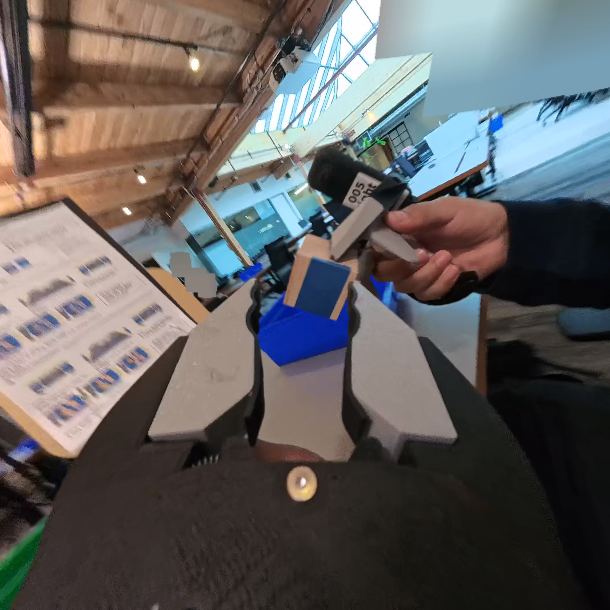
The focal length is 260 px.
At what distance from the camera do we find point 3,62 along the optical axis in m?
1.829

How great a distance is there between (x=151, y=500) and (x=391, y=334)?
0.080 meters

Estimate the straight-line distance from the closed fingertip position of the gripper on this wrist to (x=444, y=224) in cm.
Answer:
15.1

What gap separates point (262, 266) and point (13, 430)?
2675 mm

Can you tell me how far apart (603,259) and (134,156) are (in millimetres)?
5540

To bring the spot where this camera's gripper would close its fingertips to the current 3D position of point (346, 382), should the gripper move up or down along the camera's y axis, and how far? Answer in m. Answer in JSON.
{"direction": "down", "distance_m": 0.037}

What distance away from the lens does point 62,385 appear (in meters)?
0.429

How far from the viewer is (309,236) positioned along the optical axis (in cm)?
17.9

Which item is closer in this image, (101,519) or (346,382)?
(101,519)

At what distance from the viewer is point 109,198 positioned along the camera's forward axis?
4.805 metres

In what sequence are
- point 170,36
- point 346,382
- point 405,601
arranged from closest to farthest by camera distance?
point 405,601, point 346,382, point 170,36

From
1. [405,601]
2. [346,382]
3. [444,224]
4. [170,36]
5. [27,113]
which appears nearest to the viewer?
[405,601]

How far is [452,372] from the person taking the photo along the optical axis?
79mm

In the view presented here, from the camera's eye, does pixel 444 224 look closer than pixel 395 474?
No

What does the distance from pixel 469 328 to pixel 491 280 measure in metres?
0.106

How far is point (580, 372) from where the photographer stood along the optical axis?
0.938 meters

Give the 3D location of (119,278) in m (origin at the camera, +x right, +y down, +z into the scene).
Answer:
(-0.391, -0.055, 0.541)

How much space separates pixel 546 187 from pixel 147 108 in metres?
4.570

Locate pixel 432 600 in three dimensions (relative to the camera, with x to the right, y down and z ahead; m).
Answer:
(0.019, 0.043, 0.037)

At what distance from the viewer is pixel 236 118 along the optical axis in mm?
4563

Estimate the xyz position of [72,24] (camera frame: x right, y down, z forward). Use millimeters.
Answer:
(-2037, -2464, 2246)

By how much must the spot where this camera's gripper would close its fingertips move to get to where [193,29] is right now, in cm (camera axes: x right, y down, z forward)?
(-131.9, -322.9, 286.3)

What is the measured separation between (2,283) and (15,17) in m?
2.517

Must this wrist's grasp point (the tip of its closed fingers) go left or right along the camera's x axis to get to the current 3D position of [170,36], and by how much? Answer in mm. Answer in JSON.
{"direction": "left", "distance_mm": 1533}

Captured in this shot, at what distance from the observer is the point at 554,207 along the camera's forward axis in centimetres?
23.8

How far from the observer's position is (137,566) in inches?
1.57

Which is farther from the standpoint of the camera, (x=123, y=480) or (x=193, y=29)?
(x=193, y=29)
